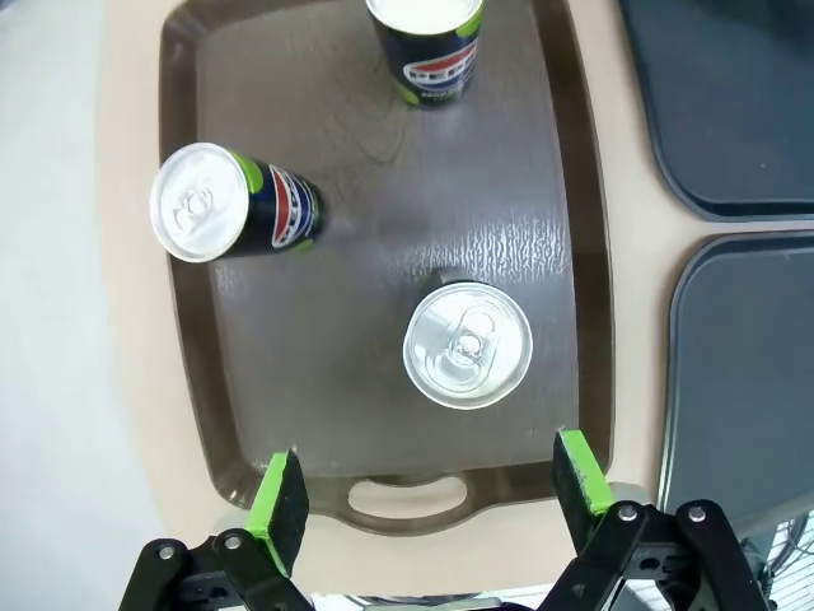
Judging by eye, the brown tray is 29.6 centimeters from the camera.
The true width of the can is 5.1 centimeters.
